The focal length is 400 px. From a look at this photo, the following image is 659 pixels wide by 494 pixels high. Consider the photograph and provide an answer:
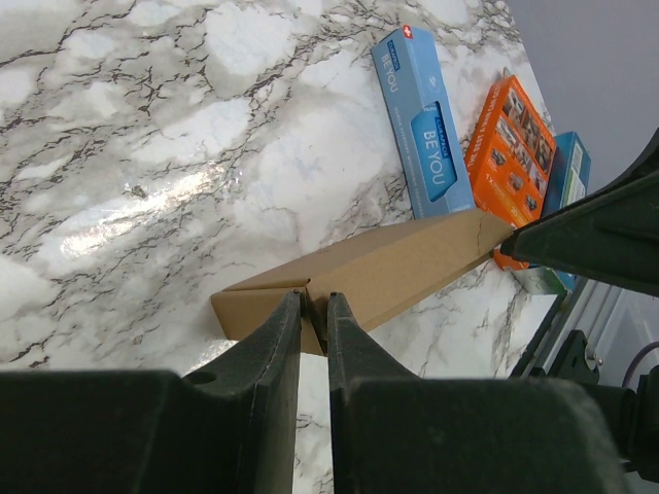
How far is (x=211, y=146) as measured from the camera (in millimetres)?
220

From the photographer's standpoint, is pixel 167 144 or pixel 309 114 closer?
pixel 167 144

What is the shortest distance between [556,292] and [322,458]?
27.9 centimetres

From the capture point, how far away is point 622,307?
1.832 feet

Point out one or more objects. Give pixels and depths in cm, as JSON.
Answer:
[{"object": "paper box", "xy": [391, 268], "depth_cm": 17.3}]

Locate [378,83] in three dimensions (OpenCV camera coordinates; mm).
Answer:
(36, -130, 311)

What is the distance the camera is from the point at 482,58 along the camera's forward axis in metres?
0.419

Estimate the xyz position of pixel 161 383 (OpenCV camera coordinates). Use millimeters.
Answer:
(-16, 12, 38)

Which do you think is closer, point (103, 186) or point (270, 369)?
point (270, 369)

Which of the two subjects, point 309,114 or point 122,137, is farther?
point 309,114

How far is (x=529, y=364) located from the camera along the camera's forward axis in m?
0.401

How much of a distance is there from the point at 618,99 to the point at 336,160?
417 millimetres

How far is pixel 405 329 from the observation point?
0.959ft

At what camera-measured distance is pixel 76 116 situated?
0.181m

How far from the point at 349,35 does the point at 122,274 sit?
0.234 metres

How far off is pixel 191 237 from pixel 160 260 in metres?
0.020

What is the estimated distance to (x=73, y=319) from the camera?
0.559 ft

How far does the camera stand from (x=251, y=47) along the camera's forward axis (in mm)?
244
